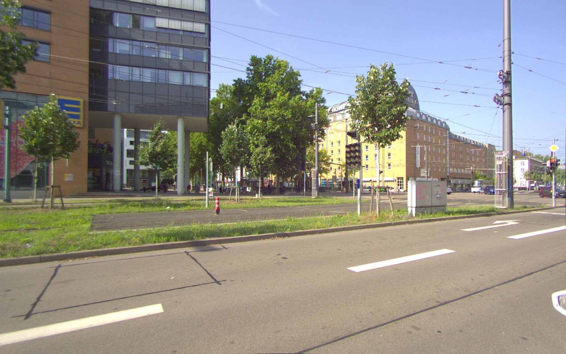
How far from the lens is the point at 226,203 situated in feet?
65.5

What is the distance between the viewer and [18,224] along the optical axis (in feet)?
33.4

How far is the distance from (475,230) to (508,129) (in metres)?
11.2

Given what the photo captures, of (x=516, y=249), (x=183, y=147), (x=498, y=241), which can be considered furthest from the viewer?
(x=183, y=147)

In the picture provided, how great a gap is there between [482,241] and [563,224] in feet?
18.4

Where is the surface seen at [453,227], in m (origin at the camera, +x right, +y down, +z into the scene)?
(5.28, 1.46, 9.08)

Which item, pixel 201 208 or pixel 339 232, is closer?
pixel 339 232

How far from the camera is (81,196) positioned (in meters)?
30.7

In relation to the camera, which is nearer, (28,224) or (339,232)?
(339,232)

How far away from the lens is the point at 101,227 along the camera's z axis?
32.6 feet

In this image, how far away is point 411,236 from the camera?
7668 millimetres

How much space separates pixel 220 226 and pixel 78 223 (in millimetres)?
5446

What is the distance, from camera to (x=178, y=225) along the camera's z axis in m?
9.59

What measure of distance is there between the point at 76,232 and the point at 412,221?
34.8 feet

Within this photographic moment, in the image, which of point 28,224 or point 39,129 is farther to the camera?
point 39,129

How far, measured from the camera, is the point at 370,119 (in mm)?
11371

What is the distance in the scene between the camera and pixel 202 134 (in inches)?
2287

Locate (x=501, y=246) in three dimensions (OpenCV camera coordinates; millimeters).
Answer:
(4968, 1488, 6660)

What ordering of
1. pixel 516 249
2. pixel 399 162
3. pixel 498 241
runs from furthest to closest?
1. pixel 399 162
2. pixel 498 241
3. pixel 516 249

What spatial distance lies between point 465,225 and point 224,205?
13.5m

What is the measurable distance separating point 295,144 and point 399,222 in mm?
38489

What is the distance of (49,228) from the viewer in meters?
9.58

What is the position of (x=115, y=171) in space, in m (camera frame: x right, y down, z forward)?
(-20.96, -0.90, 35.74)
